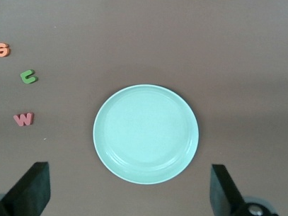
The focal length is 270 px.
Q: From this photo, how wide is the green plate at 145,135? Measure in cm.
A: I'd estimate 20.0 cm.
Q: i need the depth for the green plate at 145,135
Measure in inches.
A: It's 21.0 in away.
